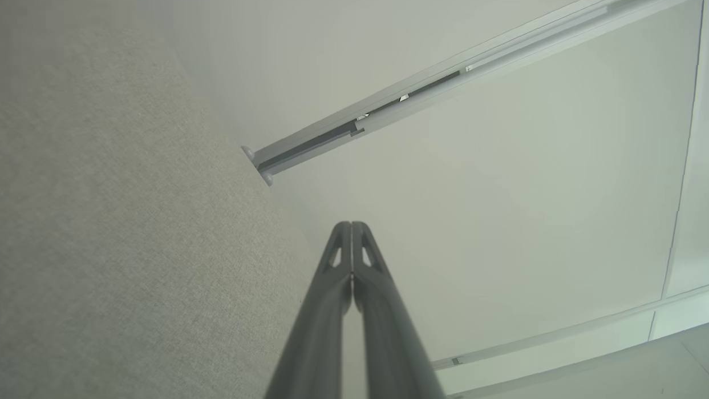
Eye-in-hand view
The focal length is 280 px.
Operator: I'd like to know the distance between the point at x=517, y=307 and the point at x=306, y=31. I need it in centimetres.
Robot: Roughly 106.0 centimetres.
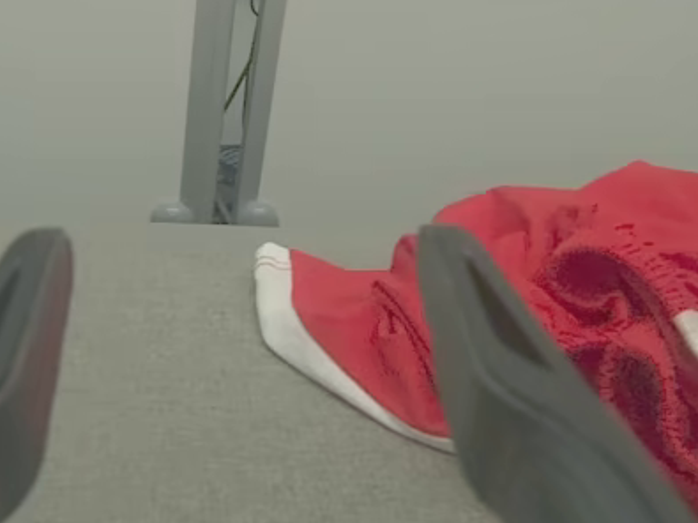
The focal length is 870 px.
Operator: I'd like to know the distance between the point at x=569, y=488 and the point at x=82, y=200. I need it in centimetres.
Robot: Roughly 73.6 centimetres.
